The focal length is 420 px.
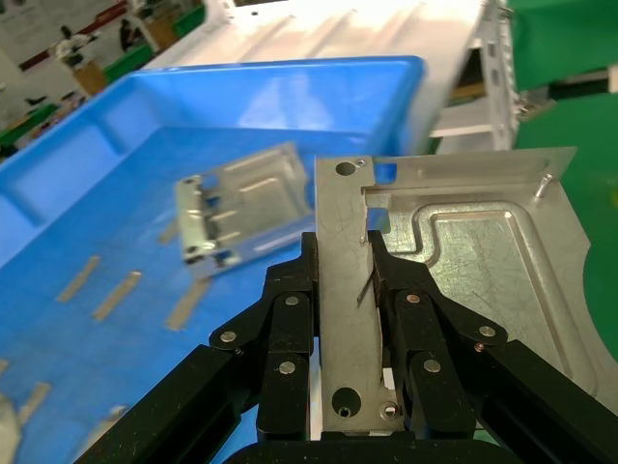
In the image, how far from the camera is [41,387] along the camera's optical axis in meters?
0.269

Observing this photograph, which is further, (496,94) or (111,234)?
(496,94)

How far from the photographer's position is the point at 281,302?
4.68 inches

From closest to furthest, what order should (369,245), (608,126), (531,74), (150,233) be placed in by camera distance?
(369,245)
(150,233)
(608,126)
(531,74)

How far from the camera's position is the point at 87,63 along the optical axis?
3.916m

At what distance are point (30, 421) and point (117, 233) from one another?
0.167 meters

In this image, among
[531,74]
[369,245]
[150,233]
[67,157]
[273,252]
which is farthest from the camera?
[531,74]

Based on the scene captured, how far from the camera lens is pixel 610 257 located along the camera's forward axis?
50.9 centimetres

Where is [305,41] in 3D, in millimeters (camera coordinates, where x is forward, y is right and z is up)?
(643, -5, 291)

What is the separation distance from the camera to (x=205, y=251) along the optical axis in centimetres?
29.2

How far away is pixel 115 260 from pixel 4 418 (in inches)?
5.15

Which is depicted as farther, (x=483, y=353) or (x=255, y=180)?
(x=255, y=180)

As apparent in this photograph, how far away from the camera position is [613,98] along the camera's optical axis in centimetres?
72.1

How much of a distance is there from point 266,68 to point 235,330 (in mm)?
342

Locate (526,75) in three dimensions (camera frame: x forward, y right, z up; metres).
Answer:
(1.302, 0.679, 0.487)

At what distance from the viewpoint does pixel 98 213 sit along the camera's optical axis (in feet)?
1.329

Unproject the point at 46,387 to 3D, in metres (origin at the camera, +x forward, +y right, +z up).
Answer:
(0.268, -0.168, -0.100)

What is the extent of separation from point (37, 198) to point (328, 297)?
0.376 metres

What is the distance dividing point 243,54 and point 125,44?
4359 mm

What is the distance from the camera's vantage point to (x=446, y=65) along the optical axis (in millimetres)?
438

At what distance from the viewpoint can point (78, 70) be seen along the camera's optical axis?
12.787ft

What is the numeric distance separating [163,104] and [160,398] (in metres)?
0.469
